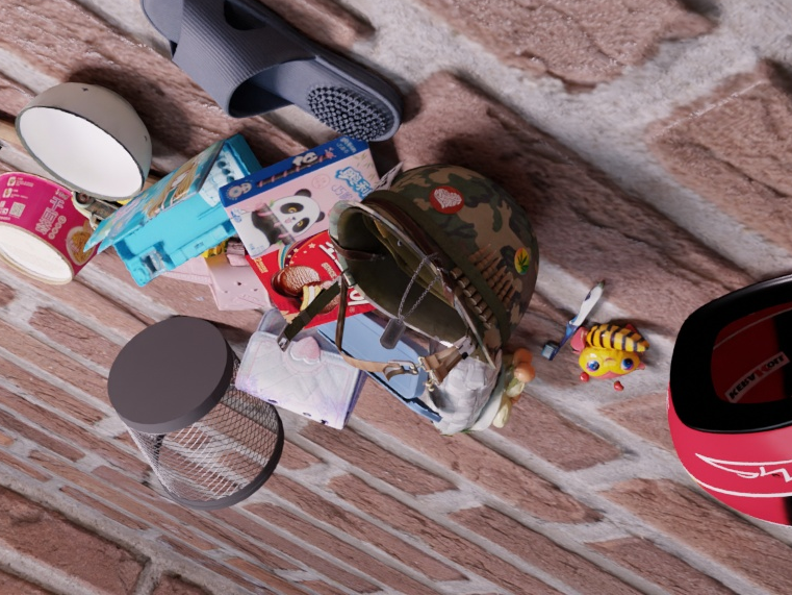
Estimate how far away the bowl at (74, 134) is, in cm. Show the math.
Edges: (20, 140), (150, 140)
True span ~ 14.3 cm
Span in the image = 150 - 20 = 130 px
Focal length ~ 950 px
Distance from the camera = focal length * true span / span in the image = 950 * 14.3 / 130 = 104.5 cm
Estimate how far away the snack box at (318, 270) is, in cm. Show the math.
Edges: (248, 258), (373, 309)
True span ~ 15.2 cm
Span in the image = sqrt((373 - 248)**2 + (309 - 258)**2) = 135 px
Distance from the camera = focal length * true span / span in the image = 950 * 15.2 / 135 = 107.0 cm
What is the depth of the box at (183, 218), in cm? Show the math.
Edges: (86, 252), (248, 144)
True span ~ 21.1 cm
Span in the image = sqrt((248 - 86)**2 + (252 - 144)**2) = 195 px
Distance from the camera = focal length * true span / span in the image = 950 * 21.1 / 195 = 102.8 cm
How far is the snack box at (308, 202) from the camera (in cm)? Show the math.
Edges: (233, 227), (374, 164)
True span ~ 15.4 cm
Span in the image = sqrt((374 - 233)**2 + (227 - 164)**2) = 154 px
Distance from the camera = focal length * true span / span in the image = 950 * 15.4 / 154 = 95.0 cm
